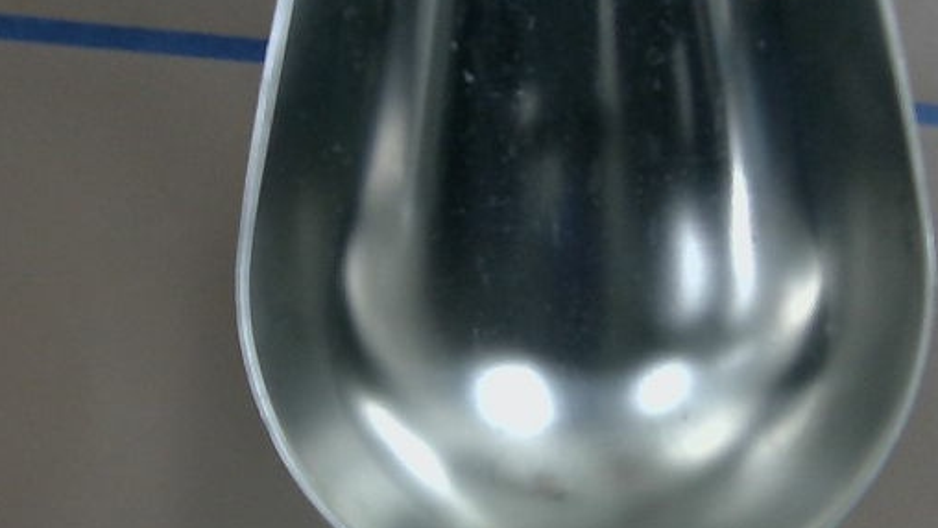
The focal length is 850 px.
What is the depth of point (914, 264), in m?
0.151
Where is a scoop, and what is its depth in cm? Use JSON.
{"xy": [582, 264], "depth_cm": 14.4}
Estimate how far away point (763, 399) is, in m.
0.139
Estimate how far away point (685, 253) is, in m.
0.145
